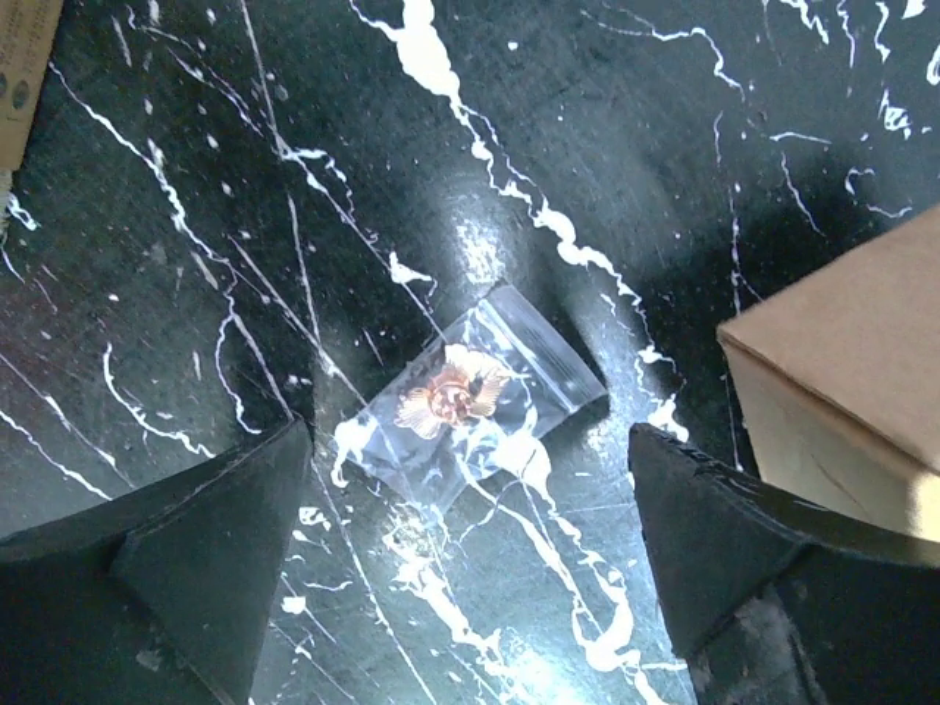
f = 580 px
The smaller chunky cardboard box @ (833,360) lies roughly 3.3 inches from the fingertips.
